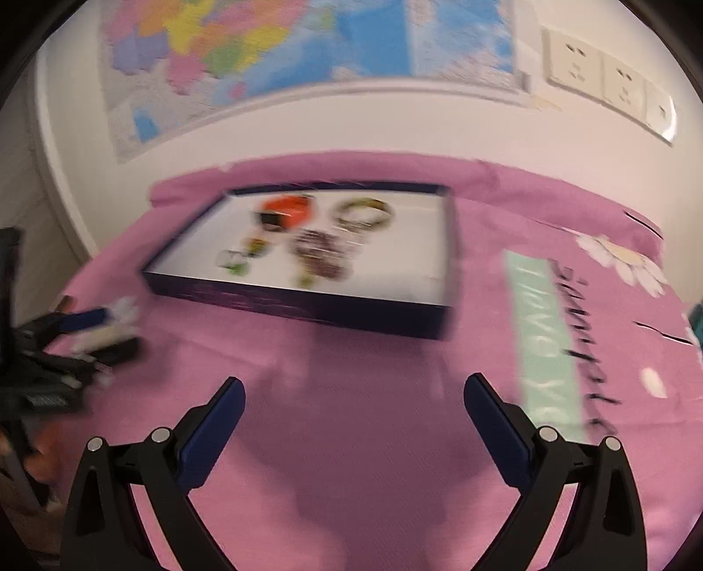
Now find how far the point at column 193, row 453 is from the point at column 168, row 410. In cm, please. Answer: 11.9 centimetres
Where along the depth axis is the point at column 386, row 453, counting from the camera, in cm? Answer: 12.1 centimetres
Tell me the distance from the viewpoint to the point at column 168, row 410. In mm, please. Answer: 143 millimetres
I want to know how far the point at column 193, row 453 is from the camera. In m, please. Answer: 0.061 metres
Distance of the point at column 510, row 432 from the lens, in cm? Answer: 6.7 centimetres
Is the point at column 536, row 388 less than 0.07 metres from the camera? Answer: No
